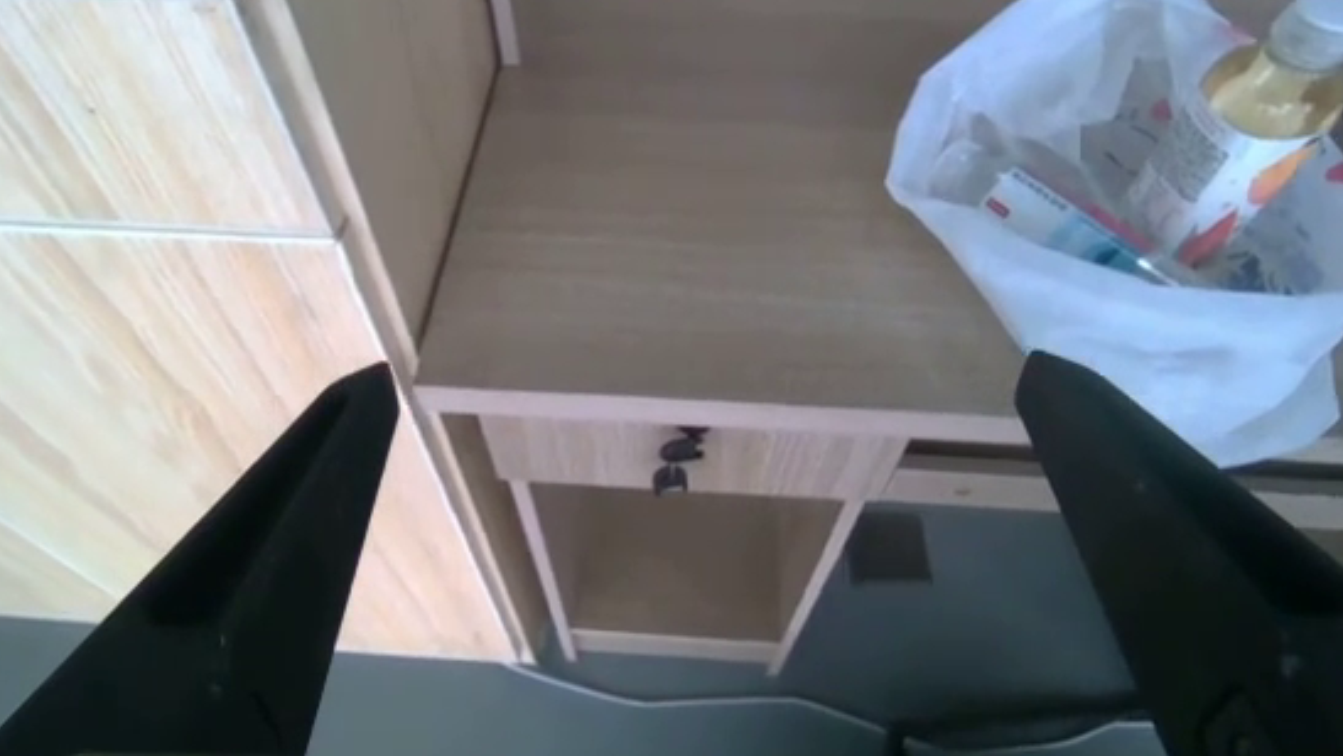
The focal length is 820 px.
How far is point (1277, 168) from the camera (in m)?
0.46
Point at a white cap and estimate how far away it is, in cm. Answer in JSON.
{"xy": [1324, 25], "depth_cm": 40.8}
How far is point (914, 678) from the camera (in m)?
1.11
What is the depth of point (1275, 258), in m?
0.51
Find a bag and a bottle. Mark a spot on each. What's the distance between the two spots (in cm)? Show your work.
Bag: pixel (1214, 354), depth: about 41.3 cm
Bottle: pixel (1253, 121), depth: about 44.6 cm
Difference in the image plane: about 13.9 cm
Depth difference = 44.6 - 41.3 = 3.3 cm
Distance = sqrt(difference in the image plane^2 + depth difference^2) = sqrt(13.9^2 + 3.3^2) = 14.3 cm
